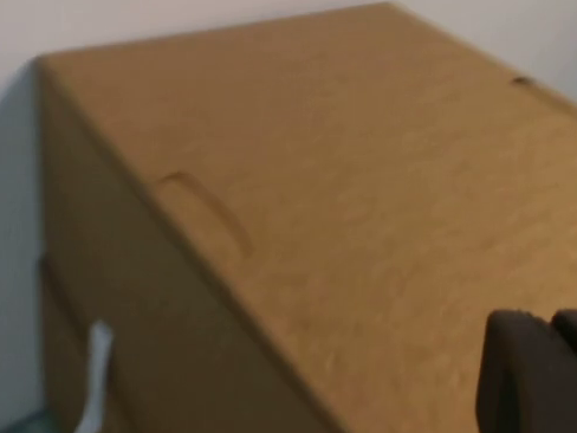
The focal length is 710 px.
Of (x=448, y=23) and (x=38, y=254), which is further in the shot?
(x=448, y=23)

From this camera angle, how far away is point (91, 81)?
48.0cm

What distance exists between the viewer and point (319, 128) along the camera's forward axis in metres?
0.475

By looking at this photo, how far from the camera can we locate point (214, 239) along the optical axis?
36.9cm

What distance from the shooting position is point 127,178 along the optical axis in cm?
40.0

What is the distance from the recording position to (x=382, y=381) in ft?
1.033

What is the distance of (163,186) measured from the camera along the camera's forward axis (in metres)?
0.389

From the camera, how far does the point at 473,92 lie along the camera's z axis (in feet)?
1.808

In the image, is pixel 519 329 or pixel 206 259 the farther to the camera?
pixel 206 259

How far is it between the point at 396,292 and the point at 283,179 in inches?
4.04

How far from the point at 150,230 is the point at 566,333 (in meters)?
0.308

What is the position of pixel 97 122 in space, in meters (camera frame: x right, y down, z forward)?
(-0.114, -0.056, 0.424)

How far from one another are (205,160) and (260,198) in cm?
4.6

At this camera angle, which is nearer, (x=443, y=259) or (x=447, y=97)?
(x=443, y=259)

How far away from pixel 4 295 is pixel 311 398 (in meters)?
0.347

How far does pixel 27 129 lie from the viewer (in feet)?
1.630

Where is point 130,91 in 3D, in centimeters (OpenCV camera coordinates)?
(-10.5, -8.3, 47.5)

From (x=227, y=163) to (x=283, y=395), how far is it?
15.4cm

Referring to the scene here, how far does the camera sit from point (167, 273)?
39.0 cm

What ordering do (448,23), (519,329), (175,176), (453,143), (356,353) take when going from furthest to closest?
1. (448,23)
2. (453,143)
3. (175,176)
4. (356,353)
5. (519,329)

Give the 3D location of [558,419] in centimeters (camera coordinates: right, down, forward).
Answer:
(3.1, 2.3, 8.4)

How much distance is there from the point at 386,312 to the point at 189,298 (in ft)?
0.338

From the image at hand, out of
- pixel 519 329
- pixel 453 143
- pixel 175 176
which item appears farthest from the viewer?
pixel 453 143
